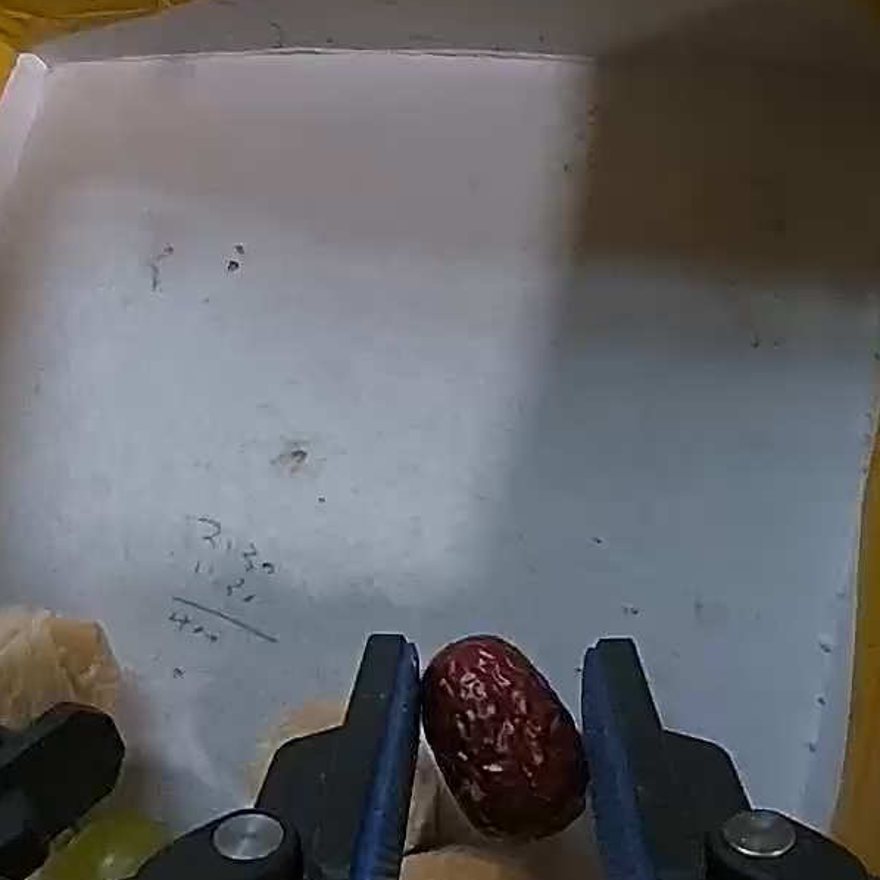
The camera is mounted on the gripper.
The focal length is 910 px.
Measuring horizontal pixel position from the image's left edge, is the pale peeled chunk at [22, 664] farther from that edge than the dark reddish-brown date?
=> No.
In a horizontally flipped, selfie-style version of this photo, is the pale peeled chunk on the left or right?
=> Right.
